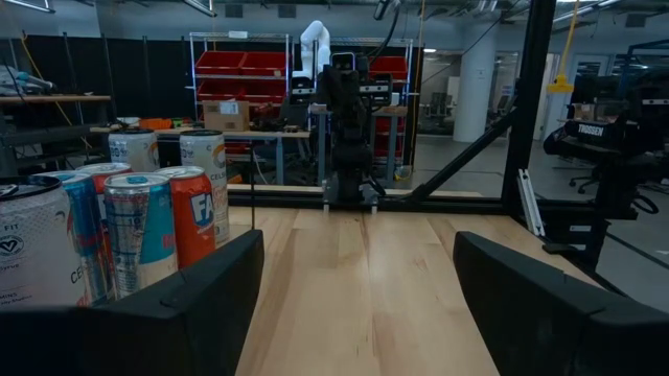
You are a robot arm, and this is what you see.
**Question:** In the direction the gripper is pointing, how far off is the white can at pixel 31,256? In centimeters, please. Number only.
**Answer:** 6.1

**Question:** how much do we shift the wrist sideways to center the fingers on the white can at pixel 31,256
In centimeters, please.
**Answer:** left 17.6

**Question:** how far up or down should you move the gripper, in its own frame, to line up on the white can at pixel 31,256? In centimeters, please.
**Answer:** down 4.0

